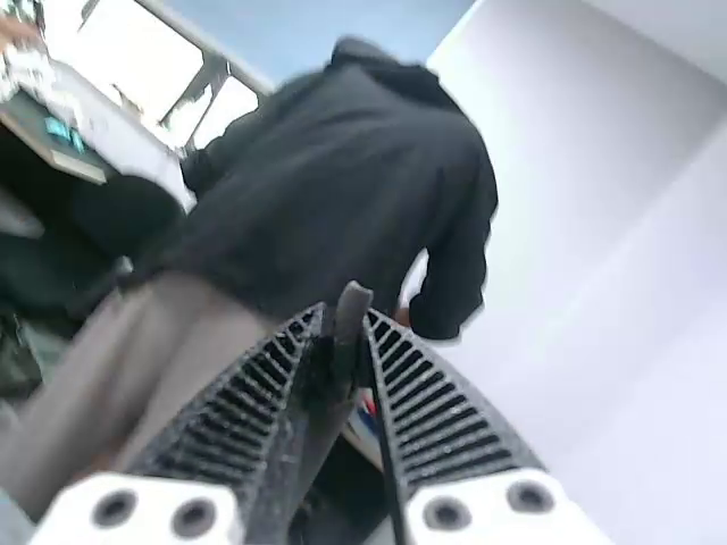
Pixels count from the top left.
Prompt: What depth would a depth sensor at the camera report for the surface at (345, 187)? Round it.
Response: 2 ft

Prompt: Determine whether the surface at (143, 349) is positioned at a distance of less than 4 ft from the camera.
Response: Yes

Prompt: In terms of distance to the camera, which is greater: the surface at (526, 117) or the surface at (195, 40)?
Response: The surface at (195, 40)

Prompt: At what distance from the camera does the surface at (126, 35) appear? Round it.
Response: 7 ft

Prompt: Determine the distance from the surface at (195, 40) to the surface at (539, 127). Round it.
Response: 4 ft

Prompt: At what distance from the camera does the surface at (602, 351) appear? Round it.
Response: 5 ft

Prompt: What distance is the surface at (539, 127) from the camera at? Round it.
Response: 6 ft

